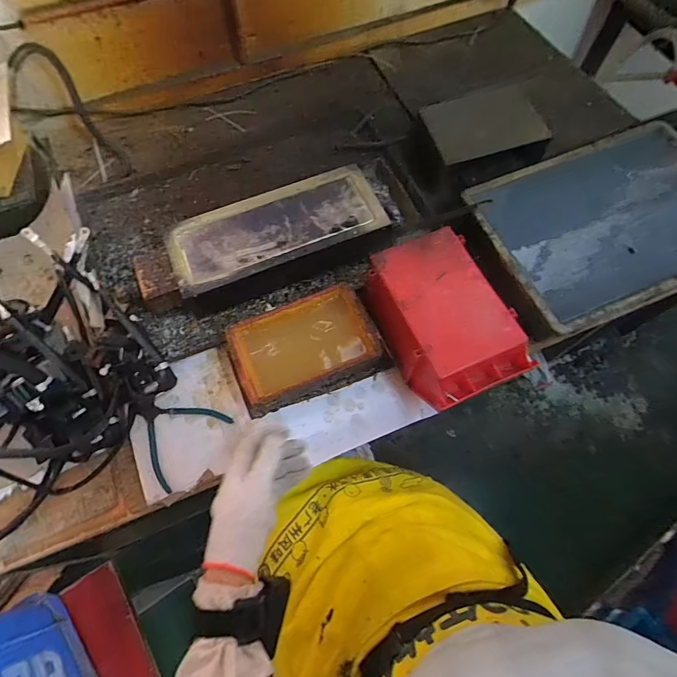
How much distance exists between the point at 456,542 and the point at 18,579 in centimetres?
138.5

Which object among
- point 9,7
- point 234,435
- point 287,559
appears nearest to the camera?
point 287,559

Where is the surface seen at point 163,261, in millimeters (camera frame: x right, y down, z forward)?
(-275, -121, 634)

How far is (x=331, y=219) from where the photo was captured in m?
0.659

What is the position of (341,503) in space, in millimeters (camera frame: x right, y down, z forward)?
(4, 228, 556)

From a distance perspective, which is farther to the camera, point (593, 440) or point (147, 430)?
point (593, 440)

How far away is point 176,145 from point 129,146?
10.6 centimetres

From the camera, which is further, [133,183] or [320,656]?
[133,183]

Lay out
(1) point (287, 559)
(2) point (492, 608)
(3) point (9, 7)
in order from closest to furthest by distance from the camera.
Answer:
(2) point (492, 608), (1) point (287, 559), (3) point (9, 7)

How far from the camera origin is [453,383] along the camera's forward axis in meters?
0.575

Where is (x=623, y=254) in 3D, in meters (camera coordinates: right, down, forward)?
(0.526, -0.155, 0.744)

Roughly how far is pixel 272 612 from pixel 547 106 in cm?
124.8

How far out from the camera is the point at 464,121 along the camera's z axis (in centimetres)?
79.1

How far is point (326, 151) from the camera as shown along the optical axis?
795 mm

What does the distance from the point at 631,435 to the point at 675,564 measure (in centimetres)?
48.3

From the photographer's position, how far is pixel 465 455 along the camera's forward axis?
4.886ft

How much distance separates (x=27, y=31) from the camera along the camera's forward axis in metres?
0.720

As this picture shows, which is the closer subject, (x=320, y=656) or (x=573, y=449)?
(x=320, y=656)

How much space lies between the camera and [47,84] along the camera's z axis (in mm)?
819

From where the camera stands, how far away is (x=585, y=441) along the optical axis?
1541mm

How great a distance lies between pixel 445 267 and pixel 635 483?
142.2 centimetres

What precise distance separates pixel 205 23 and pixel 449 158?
572mm

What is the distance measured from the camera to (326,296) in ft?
2.070
